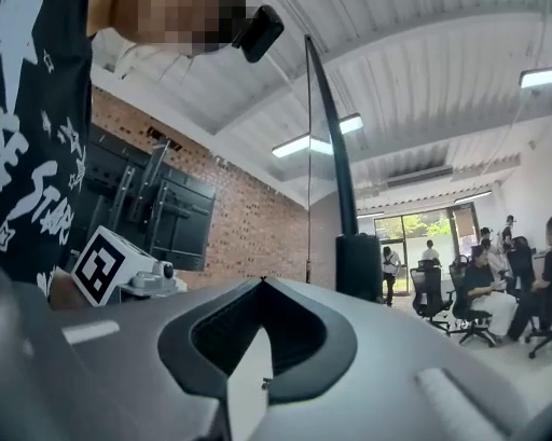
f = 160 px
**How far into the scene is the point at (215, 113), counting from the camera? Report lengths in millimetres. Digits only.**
1684

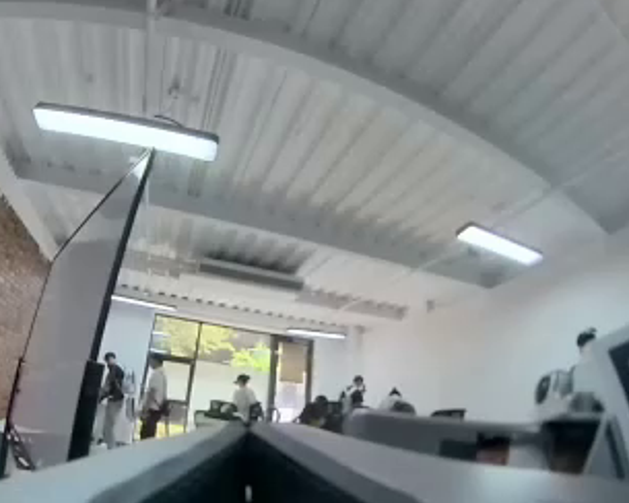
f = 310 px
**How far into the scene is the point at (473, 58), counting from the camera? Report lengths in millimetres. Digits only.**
1578

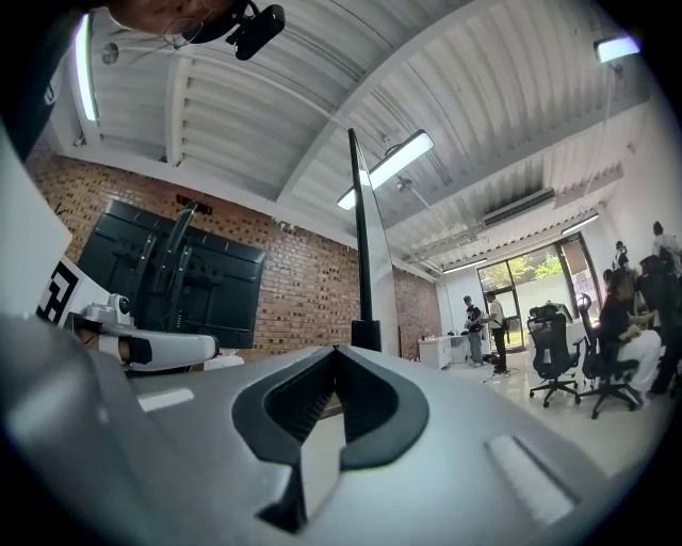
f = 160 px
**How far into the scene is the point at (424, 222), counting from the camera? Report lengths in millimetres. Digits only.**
2475

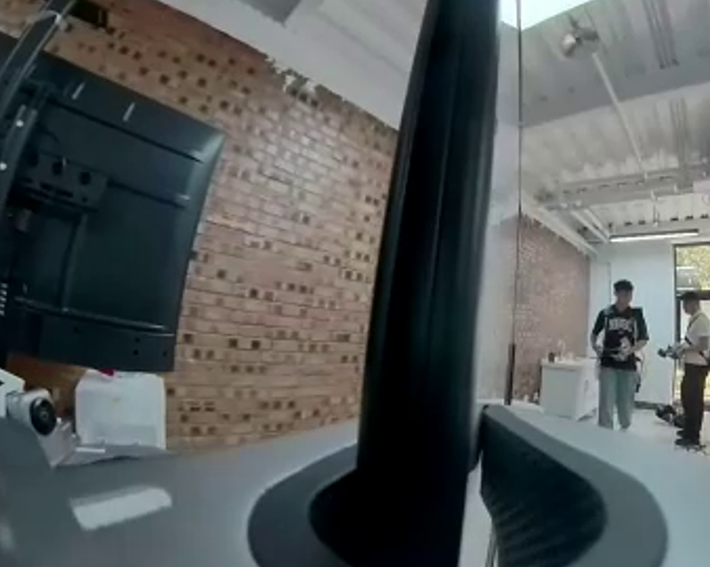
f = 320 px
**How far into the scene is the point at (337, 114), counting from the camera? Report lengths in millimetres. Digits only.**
1677

